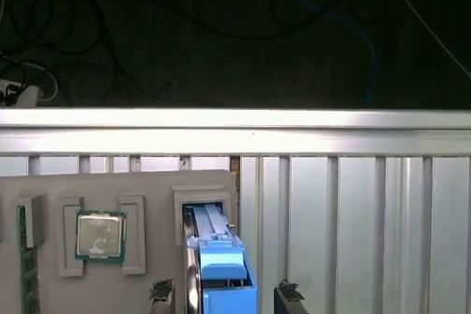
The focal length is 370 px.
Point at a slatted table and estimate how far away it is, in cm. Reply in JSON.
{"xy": [363, 232], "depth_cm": 29.9}
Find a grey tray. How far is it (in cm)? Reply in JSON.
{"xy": [148, 189], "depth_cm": 28.4}
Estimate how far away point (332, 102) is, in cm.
111.7
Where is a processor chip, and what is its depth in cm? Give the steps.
Pixel: (100, 236)
Edge pixels: (76, 235), (124, 236)
Size in the image = √((124 − 76)² + (236 − 235)²) = 48 px
Actual size ≈ 3.5 cm
Depth = focal length × actual size ÷ size in the image = 370 × 3.5 ÷ 48 = 27.0 cm
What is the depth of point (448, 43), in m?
1.126
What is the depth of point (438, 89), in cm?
113.2
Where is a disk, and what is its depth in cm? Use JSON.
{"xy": [220, 284], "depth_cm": 14.4}
